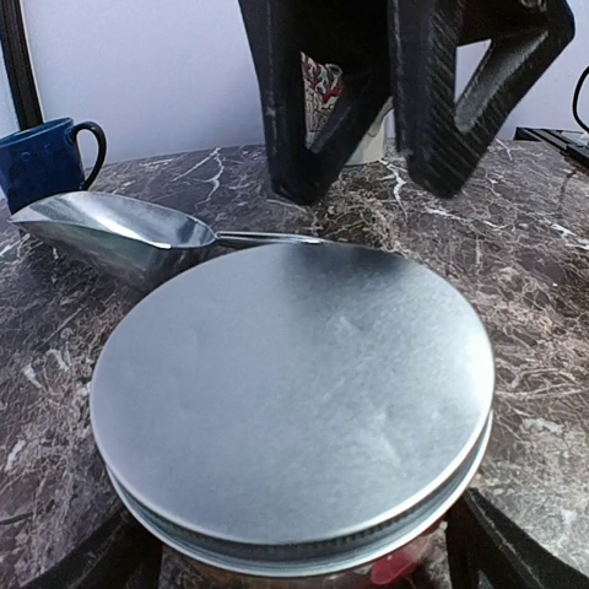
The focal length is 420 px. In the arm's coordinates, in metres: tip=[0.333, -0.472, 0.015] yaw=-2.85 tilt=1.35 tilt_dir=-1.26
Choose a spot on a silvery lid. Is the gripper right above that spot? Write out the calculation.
Silvery lid: pixel (292, 398)
Going straight down, the gripper lands at: (305, 519)
Error right in the image ≈ 0.000 m
Error up in the image ≈ 0.005 m
Image right, in the arm's axes = (cos(yaw), sin(yaw)) = (cos(-2.85), sin(-2.85)) = (-0.958, -0.287)
Image up, in the arm's axes = (-sin(yaw), cos(yaw)) = (0.287, -0.958)
Move = error right × image right + error up × image up = 0.000 × (-0.958, -0.287) + 0.005 × (0.287, -0.958) = (0.001, -0.005) m
New position = tip + move = (0.333, -0.472) + (0.001, -0.005) = (0.334, -0.477) m
Length of the move = √(0.001² + (-0.005)²) = 0.005 m
Lined up (within 0.02 m)? 0.005 < 0.02, so yes
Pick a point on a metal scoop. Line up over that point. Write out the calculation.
Metal scoop: pixel (141, 242)
Going straight down, the gripper lands at: (305, 519)
Error right in the image ≈ -0.074 m
Error up in the image ≈ 0.125 m
Image right, in the arm's axes = (cos(yaw), sin(yaw)) = (cos(-2.85), sin(-2.85)) = (-0.958, -0.287)
Image up, in the arm's axes = (-sin(yaw), cos(yaw)) = (0.287, -0.958)
Move = error right × image right + error up × image up = -0.074 × (-0.958, -0.287) + 0.125 × (0.287, -0.958) = (0.107, -0.099) m
New position = tip + move = (0.333, -0.472) + (0.107, -0.099) = (0.440, -0.571) m
Length of the move = √(0.107² + (-0.099)²) = 0.146 m
Lined up already (within 0.02 m)? 0.146 ≥ 0.02, so no
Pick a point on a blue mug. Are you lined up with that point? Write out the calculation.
Blue mug: pixel (38, 165)
Going straight down, the gripper lands at: (305, 519)
Error right in the image ≈ -0.232 m
Error up in the image ≈ 0.284 m
Image right, in the arm's axes = (cos(yaw), sin(yaw)) = (cos(-2.85), sin(-2.85)) = (-0.958, -0.287)
Image up, in the arm's axes = (-sin(yaw), cos(yaw)) = (0.287, -0.958)
Move = error right × image right + error up × image up = -0.232 × (-0.958, -0.287) + 0.284 × (0.287, -0.958) = (0.304, -0.205) m
New position = tip + move = (0.333, -0.472) + (0.304, -0.205) = (0.637, -0.677) m
Length of the move = √(0.304² + (-0.205)²) = 0.367 m
Lined up (within 0.02 m)? 0.367 ≥ 0.02, so no
